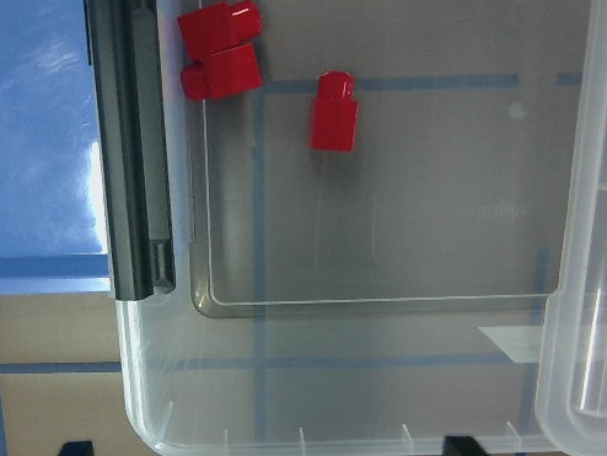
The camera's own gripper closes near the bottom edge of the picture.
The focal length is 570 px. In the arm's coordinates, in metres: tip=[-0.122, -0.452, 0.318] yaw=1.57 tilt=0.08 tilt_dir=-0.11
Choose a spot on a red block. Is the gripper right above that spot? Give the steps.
Red block: pixel (333, 124)
Where the gripper would land: (241, 241)
Offset right in the image ≈ 0.069 m
Offset up in the image ≈ 0.093 m
Image right, in the arm's axes = (cos(yaw), sin(yaw)) = (cos(1.57), sin(1.57)) = (0.001, 1.000)
Image up, in the arm's axes = (-sin(yaw), cos(yaw)) = (-1.000, 0.001)
Move = offset right * image right + offset up * image up = 0.069 * (0.001, 1.000) + 0.093 * (-1.000, 0.001) = (-0.093, 0.069) m
Target = tip + move = (-0.122, -0.452) + (-0.093, 0.069) = (-0.215, -0.383) m
Length of the move = sqrt((-0.093)^2 + 0.069^2) = 0.116 m
Lined up (within 0.02 m)? 0.116 >= 0.02, so no
